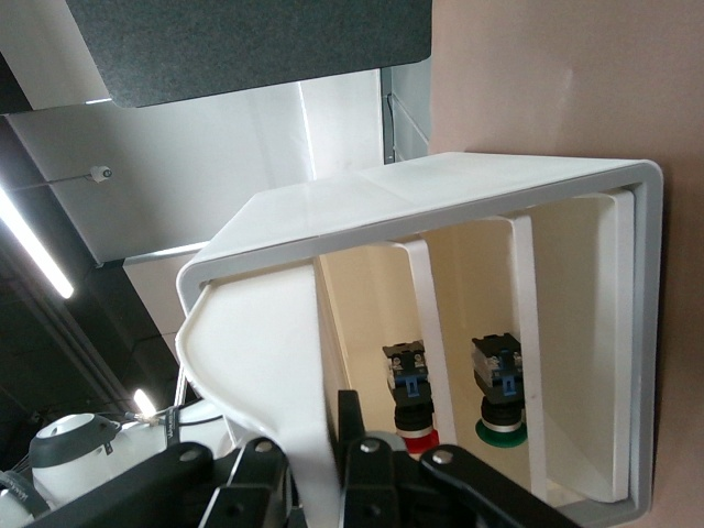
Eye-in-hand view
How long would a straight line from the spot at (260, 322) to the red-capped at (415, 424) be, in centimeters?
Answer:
~19 centimeters
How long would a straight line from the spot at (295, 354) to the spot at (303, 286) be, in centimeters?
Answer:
~7 centimeters
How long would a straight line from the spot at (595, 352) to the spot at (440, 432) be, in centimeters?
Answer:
~14 centimeters
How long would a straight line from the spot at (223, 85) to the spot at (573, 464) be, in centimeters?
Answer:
~265 centimeters
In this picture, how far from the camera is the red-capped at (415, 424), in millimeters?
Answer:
It's 318 millimeters away.
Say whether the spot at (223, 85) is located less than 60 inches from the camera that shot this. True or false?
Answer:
false
